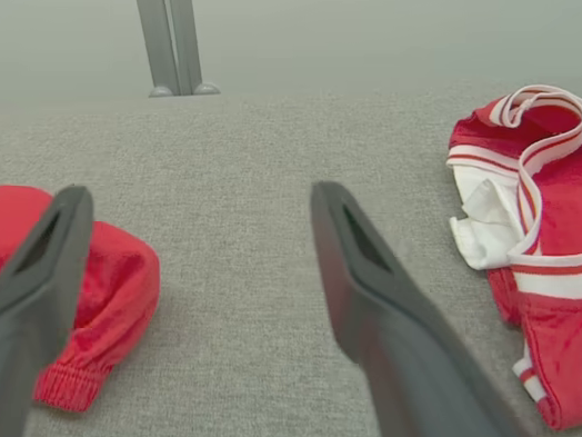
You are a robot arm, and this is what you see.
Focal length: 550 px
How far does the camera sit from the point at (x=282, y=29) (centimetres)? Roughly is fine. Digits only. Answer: 74
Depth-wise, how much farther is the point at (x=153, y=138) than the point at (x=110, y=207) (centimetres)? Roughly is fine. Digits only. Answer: 7
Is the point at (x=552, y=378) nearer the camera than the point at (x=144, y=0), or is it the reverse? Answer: point at (x=552, y=378)
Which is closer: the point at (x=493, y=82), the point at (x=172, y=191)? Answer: point at (x=172, y=191)
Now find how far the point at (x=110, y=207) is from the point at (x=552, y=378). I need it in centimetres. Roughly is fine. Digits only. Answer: 25
